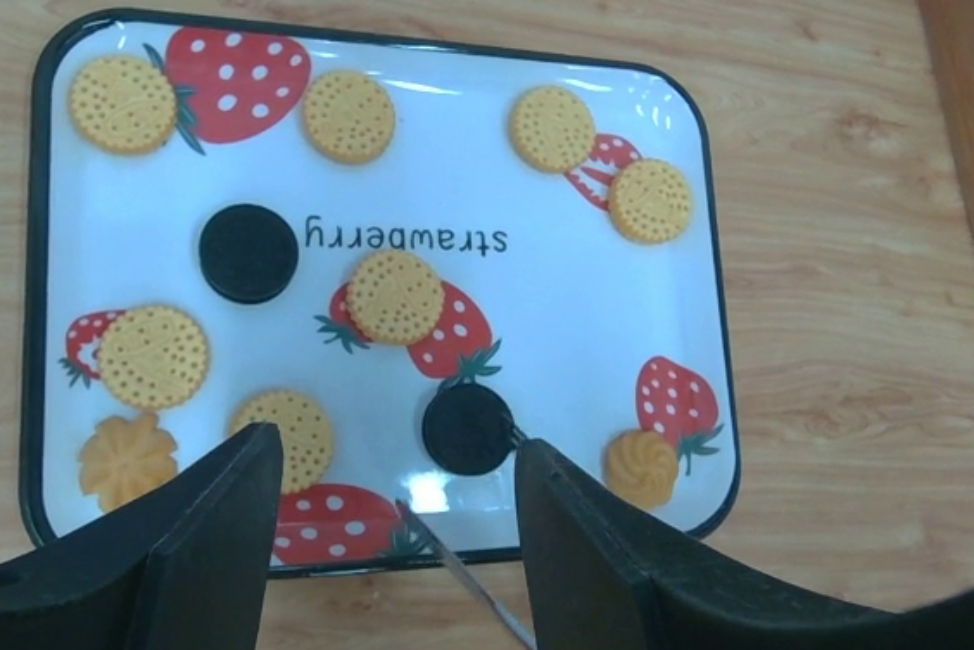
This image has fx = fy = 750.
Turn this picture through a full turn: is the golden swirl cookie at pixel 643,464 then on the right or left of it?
right
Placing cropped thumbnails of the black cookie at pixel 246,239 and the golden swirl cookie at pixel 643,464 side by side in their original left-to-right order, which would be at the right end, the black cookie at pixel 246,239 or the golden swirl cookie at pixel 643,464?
the golden swirl cookie
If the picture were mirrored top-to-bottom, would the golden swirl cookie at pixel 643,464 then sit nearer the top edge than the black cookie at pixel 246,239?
yes
